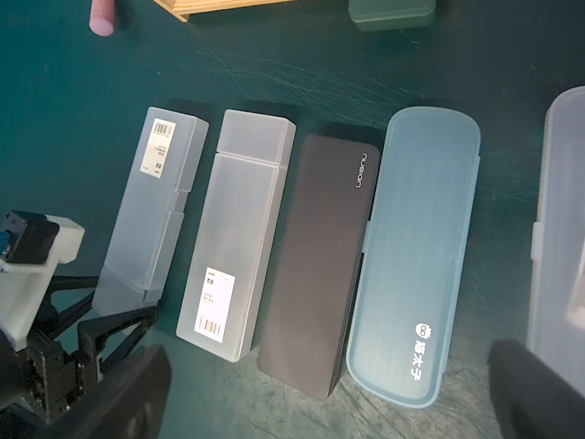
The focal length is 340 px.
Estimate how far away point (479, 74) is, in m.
0.291
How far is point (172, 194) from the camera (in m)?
0.357
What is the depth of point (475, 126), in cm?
27.1
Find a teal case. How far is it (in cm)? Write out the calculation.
Position in the image: (415, 241)
Endpoints: (363, 247), (462, 263)
Span in pixels = sqrt((462 - 363)^2 + (263 - 247)^2) = 100 px
Physical span: about 7.6 cm
Depth = focal length * physical span / span in pixels = 340 * 7.6 / 100 = 25.8 cm
